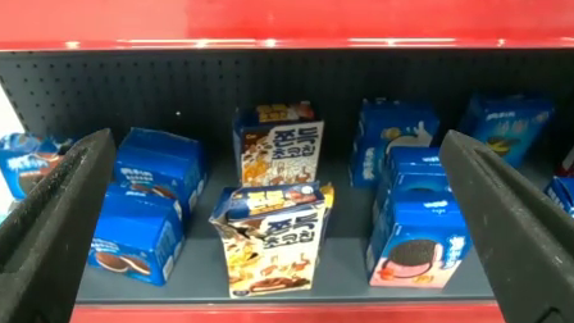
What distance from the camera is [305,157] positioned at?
57.8 cm

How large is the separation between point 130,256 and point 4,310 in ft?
1.60

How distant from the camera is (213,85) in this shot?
61.4cm

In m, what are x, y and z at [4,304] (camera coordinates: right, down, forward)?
(-0.049, 0.025, 0.067)

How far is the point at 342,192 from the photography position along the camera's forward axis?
0.65 metres

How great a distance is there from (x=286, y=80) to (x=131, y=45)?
40.4 centimetres

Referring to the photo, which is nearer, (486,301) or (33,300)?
(33,300)

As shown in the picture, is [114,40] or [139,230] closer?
[114,40]

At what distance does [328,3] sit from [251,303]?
1.391 ft

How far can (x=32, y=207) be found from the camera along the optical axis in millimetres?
87

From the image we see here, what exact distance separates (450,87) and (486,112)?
63mm

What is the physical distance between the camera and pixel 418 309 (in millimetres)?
557

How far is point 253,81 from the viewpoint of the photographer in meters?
0.61

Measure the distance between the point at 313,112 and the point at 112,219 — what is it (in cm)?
30.2

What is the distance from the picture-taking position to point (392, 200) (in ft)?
1.63

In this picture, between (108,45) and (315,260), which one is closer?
(108,45)

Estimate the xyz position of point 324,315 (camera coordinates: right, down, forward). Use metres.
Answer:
(0.049, 0.202, 0.551)

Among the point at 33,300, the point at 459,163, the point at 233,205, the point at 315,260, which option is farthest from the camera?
the point at 315,260

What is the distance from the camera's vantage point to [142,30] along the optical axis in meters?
0.22

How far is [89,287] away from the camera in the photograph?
1.738 ft

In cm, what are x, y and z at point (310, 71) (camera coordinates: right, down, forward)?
(3.3, -13.0, 60.6)

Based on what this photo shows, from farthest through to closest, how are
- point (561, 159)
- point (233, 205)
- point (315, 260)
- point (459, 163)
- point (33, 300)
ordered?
point (561, 159) → point (315, 260) → point (233, 205) → point (459, 163) → point (33, 300)

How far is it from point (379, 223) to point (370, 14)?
0.34 m
